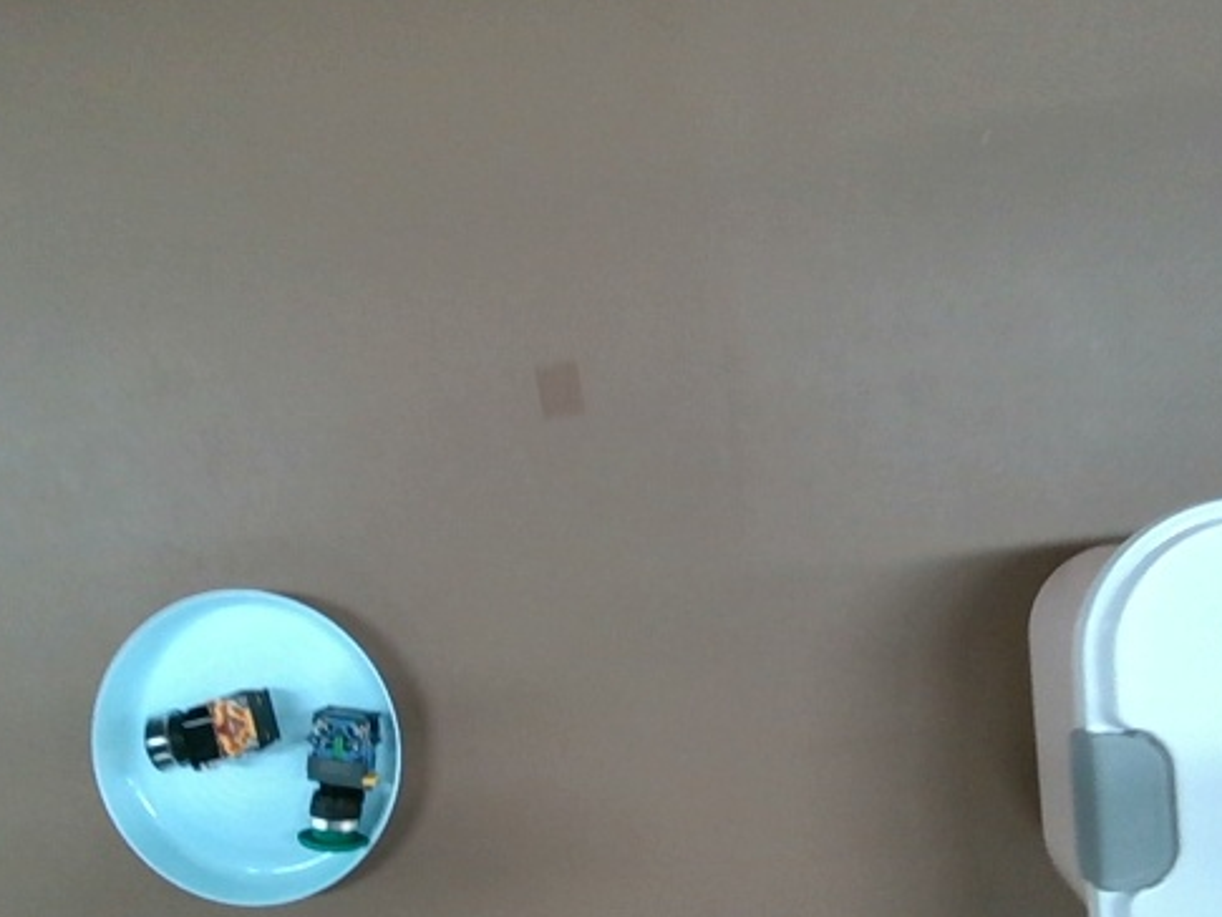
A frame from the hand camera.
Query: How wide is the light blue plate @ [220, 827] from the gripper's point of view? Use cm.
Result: It's about 17.8 cm across.
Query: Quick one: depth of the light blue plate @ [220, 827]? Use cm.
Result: Its depth is about 58.1 cm.
